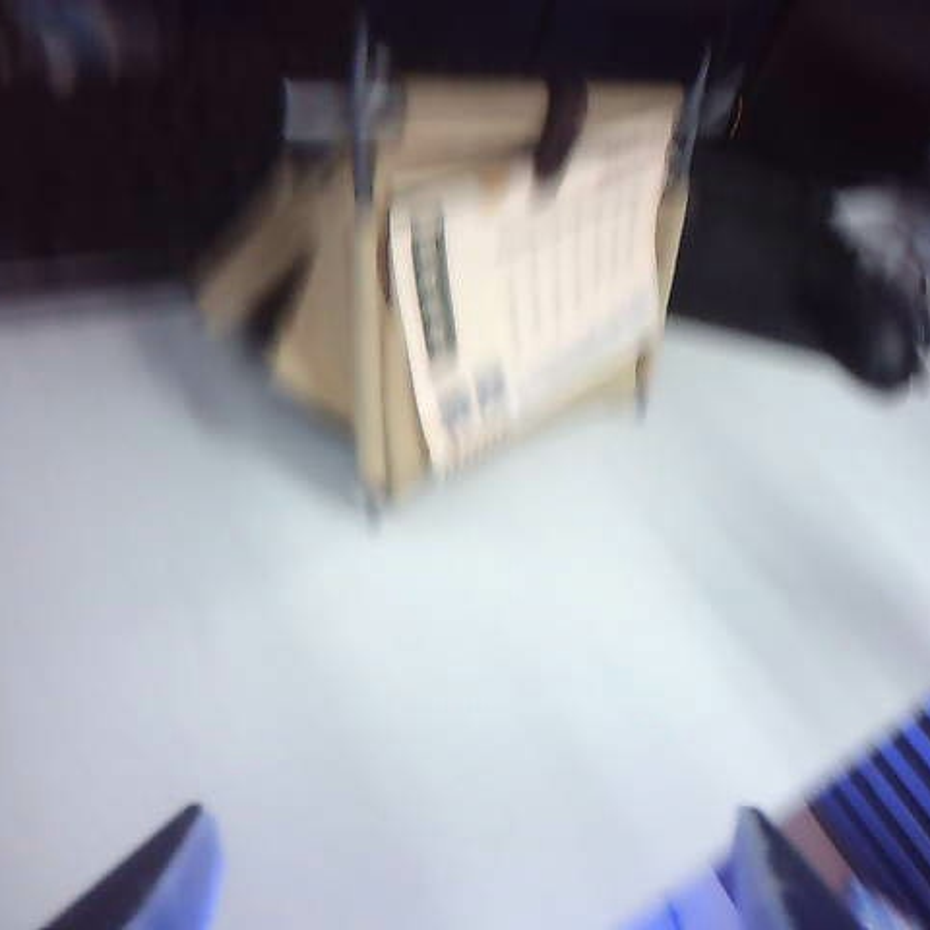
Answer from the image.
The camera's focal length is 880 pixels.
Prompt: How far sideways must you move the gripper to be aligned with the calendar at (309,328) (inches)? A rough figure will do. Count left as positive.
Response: +3

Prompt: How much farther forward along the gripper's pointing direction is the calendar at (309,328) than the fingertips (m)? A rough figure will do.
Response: 0.24

